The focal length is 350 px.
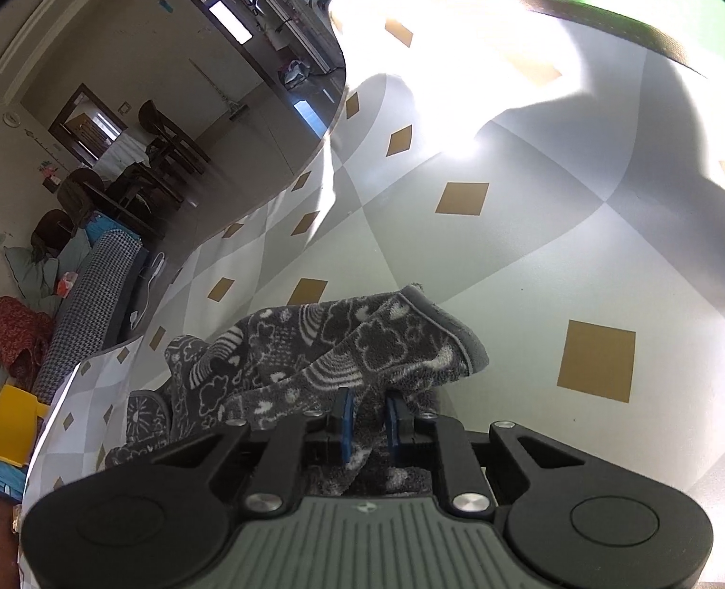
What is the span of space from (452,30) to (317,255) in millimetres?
267

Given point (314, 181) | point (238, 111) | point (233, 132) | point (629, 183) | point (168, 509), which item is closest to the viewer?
point (168, 509)

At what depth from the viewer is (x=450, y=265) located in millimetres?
256

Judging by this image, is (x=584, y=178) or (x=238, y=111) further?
(x=238, y=111)

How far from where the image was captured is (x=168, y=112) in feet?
11.646

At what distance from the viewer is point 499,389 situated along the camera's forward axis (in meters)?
0.183

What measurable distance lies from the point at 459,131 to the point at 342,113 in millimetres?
310

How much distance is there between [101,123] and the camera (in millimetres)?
3210

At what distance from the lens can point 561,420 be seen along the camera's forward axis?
154 millimetres

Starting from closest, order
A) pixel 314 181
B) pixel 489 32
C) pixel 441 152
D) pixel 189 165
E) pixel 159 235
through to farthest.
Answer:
pixel 489 32, pixel 441 152, pixel 314 181, pixel 159 235, pixel 189 165

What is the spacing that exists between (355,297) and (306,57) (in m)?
2.953

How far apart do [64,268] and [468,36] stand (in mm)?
2367

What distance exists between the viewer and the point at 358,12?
1.180 ft

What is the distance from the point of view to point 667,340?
0.140 meters

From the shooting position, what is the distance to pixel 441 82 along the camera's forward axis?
0.344m

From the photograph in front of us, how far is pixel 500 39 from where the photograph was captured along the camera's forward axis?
0.707 feet

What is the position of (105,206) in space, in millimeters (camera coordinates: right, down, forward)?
(-1620, -581, 1759)

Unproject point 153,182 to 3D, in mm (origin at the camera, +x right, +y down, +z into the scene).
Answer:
(-1505, -829, 2158)

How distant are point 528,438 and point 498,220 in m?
0.211

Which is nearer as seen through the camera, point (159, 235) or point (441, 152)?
point (441, 152)

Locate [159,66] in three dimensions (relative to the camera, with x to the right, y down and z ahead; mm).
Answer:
(-2484, -2859, 3165)

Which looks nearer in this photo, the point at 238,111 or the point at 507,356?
the point at 507,356

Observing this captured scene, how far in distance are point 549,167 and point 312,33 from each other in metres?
2.527
